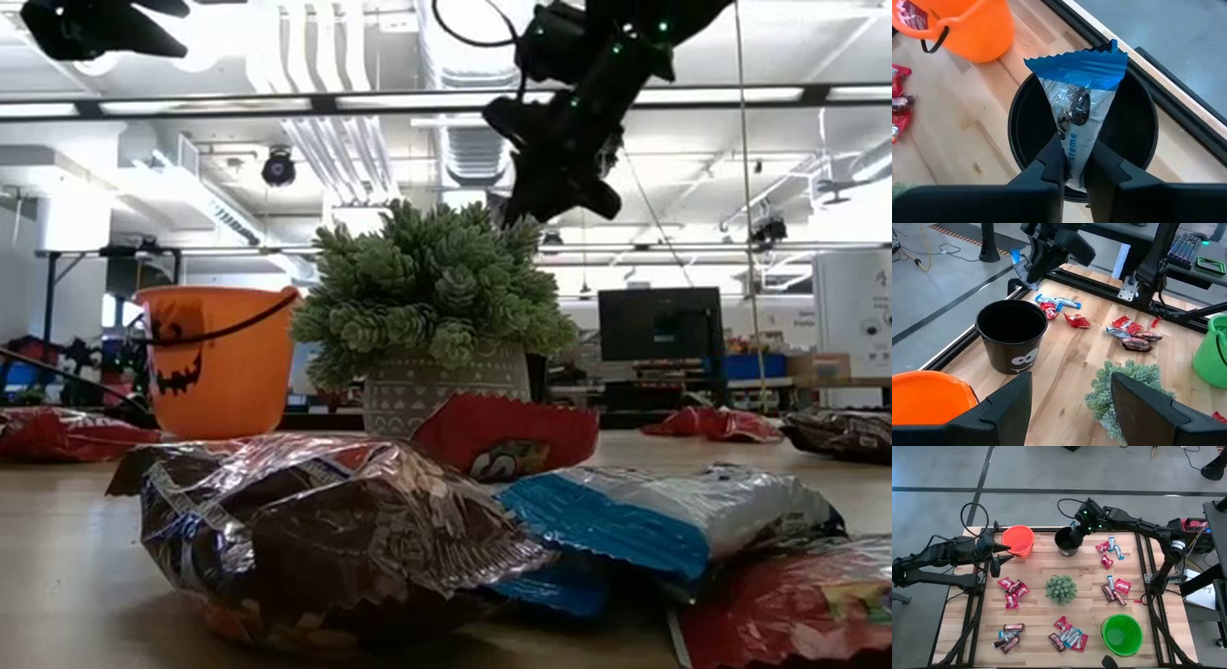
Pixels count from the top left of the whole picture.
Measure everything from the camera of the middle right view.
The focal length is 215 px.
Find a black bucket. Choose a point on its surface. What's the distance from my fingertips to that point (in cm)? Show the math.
Where the fingertips would meet: pixel (1073, 381), depth ~ 11.0 cm
Black bucket: pixel (1011, 336), depth ~ 54.2 cm
Ahead = object depth - fingertip depth = 54.2 - 11.0 = 43.2 cm
Right of the fingertips ~ -11.6 cm
Down from the fingertips ~ -3.9 cm
Distance = sqrt(ahead**2 + right**2 + down**2) = sqrt(43.2**2 + (-11.6)**2 + (-3.9)**2) = 44.9 cm
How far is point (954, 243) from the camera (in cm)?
294.4
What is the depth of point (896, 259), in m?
2.448
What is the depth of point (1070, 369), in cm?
52.0
